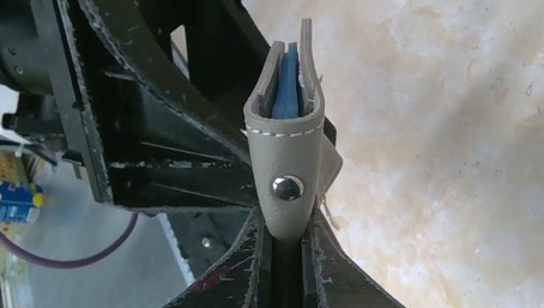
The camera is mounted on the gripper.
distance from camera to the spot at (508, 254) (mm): 261
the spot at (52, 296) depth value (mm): 738
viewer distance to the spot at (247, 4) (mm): 473
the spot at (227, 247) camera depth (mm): 440
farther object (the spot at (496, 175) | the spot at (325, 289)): spot at (496, 175)
